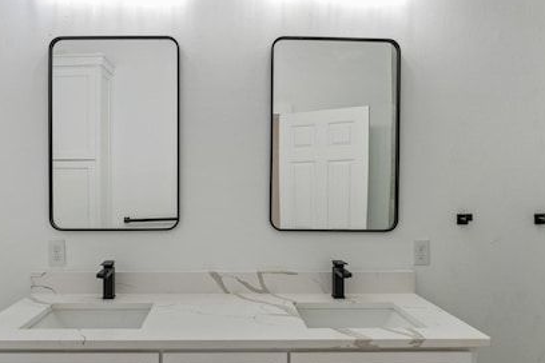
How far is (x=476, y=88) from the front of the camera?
2.18 meters

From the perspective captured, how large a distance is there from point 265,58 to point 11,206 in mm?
1281

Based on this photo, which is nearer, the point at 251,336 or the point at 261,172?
the point at 251,336

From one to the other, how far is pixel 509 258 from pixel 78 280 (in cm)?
191

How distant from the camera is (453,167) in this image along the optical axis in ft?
7.09

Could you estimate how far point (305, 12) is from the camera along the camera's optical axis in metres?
2.12

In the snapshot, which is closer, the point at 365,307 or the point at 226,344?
the point at 226,344

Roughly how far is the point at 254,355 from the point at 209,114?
1063 mm

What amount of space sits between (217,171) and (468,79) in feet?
3.89

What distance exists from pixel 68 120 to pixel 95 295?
2.50ft

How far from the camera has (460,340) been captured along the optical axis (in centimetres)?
151

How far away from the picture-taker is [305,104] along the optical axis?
208cm

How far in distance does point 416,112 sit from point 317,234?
694 millimetres

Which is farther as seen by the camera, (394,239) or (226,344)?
(394,239)

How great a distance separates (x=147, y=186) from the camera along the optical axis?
203 cm

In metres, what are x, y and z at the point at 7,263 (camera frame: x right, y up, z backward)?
(-1.16, -0.36, -1.99)

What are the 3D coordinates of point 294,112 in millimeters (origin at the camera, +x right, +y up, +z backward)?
(92, 295, -2076)

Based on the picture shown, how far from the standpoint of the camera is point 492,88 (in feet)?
7.18

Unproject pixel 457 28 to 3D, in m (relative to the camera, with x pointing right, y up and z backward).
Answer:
(0.81, 0.67, -2.19)

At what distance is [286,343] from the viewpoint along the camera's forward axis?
147 centimetres

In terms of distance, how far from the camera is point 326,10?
83.9 inches
